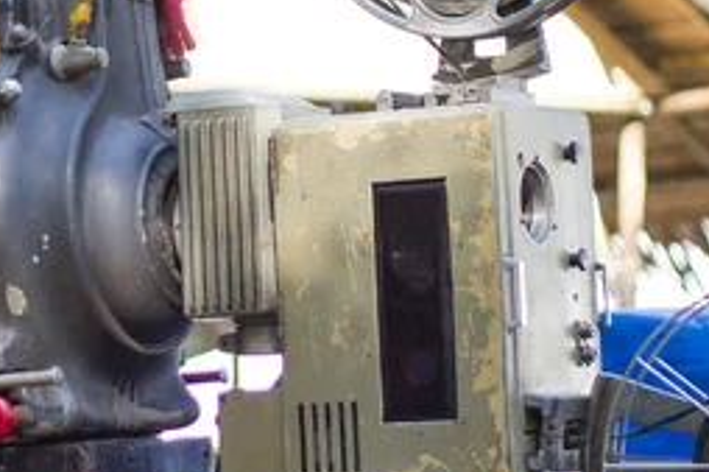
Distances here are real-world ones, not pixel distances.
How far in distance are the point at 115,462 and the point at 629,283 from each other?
26.6 ft

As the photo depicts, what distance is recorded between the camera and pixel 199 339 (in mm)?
14260

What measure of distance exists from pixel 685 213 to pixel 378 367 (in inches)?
488

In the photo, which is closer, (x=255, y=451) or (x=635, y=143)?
(x=255, y=451)

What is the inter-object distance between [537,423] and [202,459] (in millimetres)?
1075

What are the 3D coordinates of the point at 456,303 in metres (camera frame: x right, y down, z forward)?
(0.21, 0.14, 5.55)

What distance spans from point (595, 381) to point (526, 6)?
0.87m

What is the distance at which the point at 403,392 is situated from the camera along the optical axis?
18.4ft

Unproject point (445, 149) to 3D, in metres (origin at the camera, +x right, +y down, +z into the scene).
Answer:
(0.19, -0.18, 5.57)

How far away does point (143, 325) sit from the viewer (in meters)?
5.94

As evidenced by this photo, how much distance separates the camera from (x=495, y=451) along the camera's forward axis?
551 centimetres

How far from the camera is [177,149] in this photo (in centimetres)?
599

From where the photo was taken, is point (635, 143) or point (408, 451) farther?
point (635, 143)

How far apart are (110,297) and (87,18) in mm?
633

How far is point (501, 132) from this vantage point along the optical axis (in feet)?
18.2

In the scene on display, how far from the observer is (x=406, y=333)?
18.4 feet

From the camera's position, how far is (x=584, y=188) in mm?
5995

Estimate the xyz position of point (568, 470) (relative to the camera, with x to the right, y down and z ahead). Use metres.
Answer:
(0.47, 0.51, 5.81)

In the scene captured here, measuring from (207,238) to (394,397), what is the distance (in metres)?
0.55

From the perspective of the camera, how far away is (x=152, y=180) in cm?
592
